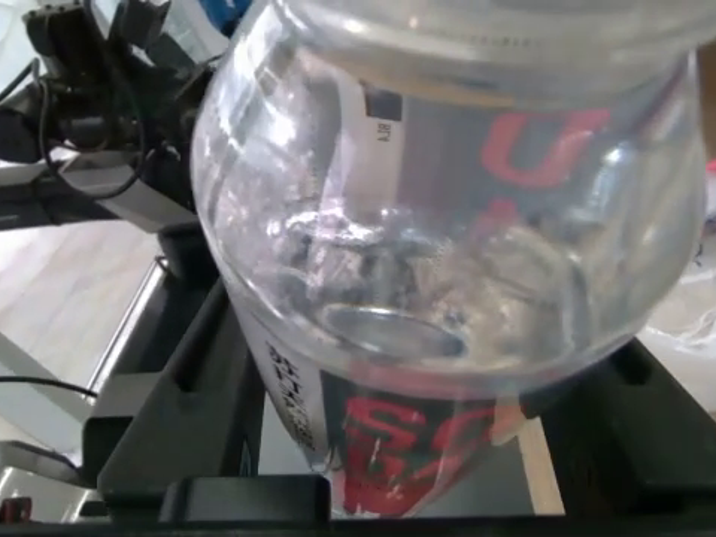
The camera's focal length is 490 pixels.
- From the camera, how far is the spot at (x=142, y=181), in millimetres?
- 463mm
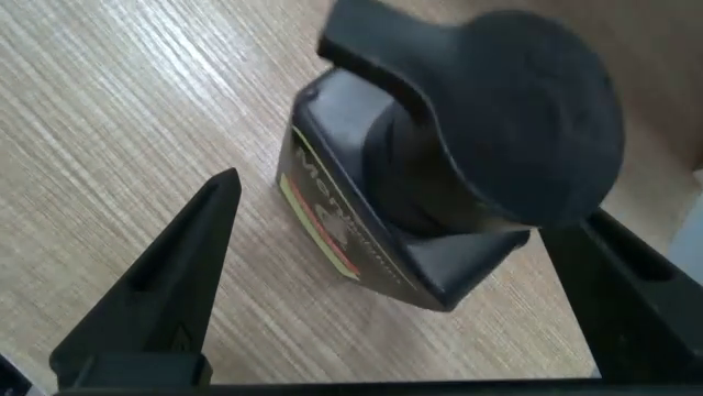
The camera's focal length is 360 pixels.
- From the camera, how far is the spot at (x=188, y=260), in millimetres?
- 80mm
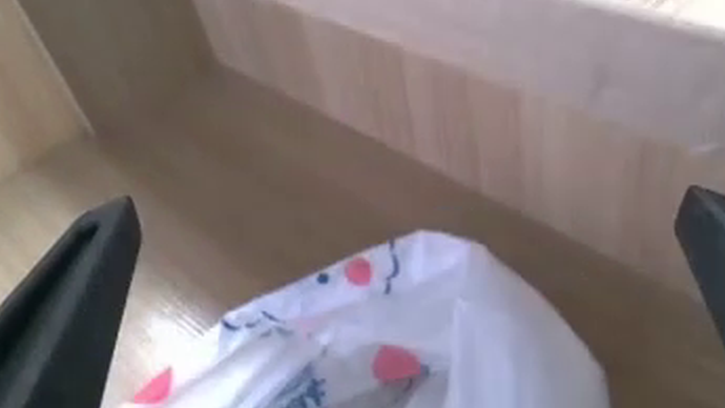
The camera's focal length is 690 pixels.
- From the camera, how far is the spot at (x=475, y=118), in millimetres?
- 441mm
